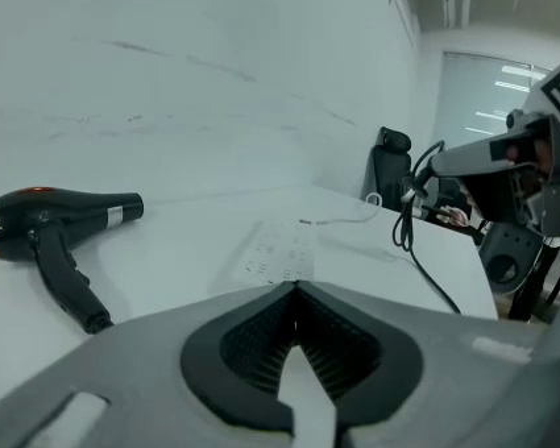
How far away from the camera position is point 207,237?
1.071 feet

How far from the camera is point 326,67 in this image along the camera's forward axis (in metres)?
0.586

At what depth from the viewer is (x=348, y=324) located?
0.072 meters

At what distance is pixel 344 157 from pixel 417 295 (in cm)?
83.5

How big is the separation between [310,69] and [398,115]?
1388 mm

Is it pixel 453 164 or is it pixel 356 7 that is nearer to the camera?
pixel 453 164

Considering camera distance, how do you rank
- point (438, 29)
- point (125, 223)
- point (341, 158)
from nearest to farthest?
point (125, 223) → point (341, 158) → point (438, 29)

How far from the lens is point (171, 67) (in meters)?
0.293

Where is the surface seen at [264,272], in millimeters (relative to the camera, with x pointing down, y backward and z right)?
(57, -237, -19)

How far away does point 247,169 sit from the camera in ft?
1.768

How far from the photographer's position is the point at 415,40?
129.4 centimetres

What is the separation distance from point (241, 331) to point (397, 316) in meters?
0.061

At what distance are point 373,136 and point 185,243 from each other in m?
1.272

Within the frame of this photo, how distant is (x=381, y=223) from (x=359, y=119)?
0.713 m

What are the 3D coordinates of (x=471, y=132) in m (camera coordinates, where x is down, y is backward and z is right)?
(-0.947, -1.493, 2.160)

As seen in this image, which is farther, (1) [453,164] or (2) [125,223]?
(2) [125,223]

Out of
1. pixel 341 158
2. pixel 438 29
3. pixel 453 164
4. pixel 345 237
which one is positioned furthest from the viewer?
pixel 438 29

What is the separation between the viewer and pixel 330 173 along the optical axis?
88.3cm

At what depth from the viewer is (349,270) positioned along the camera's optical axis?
0.289 metres

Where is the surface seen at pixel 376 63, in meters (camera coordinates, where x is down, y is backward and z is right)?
(-0.926, -0.842, 0.558)

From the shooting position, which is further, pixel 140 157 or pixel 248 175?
pixel 248 175

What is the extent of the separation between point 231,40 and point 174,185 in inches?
14.18

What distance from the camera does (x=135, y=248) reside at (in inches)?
10.17
